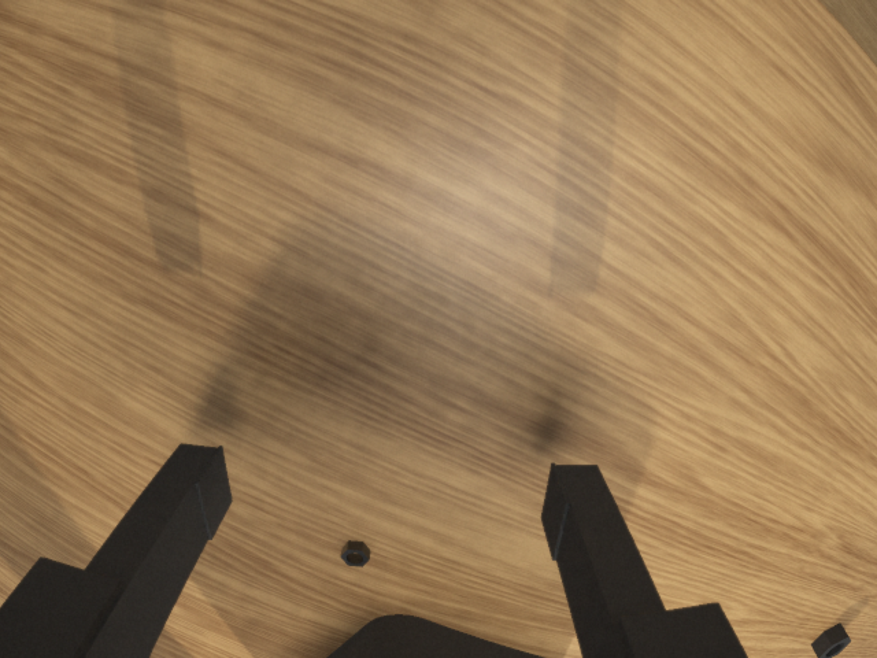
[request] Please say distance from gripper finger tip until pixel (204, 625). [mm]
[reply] 165mm
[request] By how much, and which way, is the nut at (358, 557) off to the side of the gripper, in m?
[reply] left 0.015m
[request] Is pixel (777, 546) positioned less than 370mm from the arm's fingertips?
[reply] yes
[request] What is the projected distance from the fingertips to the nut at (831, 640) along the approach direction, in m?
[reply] 0.025m
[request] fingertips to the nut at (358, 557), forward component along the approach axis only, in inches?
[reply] 1.1in
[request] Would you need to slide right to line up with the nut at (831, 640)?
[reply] yes
